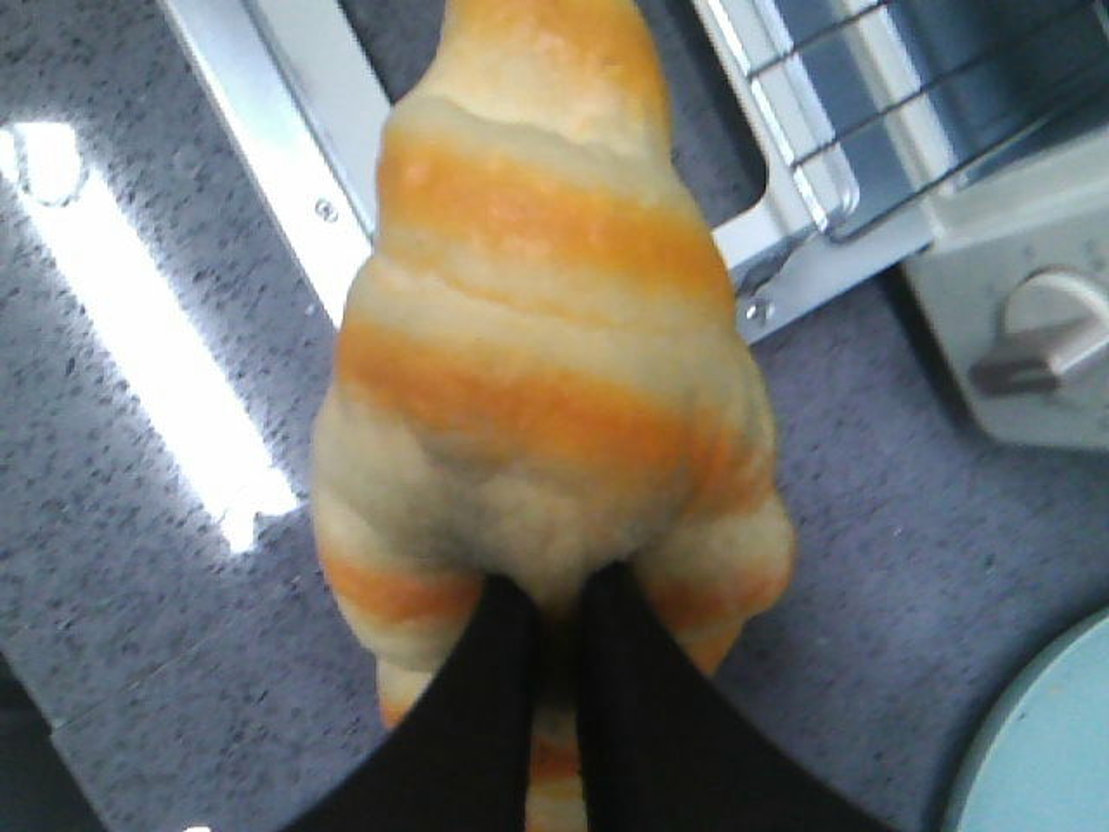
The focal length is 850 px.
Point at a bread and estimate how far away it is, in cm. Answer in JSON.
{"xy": [544, 415], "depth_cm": 10.3}
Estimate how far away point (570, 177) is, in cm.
10.7
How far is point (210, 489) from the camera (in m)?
0.245
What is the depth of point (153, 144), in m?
0.244
